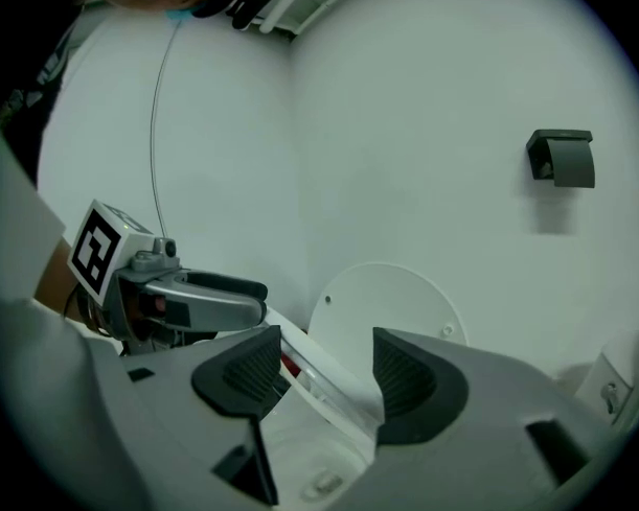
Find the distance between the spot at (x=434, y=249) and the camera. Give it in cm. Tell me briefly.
Roughly 44.9 centimeters from the viewpoint.

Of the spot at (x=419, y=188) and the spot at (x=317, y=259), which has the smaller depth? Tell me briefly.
Closer: the spot at (x=419, y=188)

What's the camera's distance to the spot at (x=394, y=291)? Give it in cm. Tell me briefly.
26.2 centimeters from the camera.

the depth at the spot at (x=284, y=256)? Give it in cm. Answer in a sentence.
It's roughly 88.9 centimeters from the lens.

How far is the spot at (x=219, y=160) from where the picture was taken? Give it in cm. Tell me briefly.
Roughly 61.7 centimeters.

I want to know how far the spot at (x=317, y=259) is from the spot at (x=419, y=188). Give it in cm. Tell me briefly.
Around 62.2 centimeters, point to point.

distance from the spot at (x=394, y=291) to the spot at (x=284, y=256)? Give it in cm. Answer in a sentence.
It's about 71.2 centimeters.

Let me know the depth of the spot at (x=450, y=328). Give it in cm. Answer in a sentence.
The depth is 18.3 centimeters.

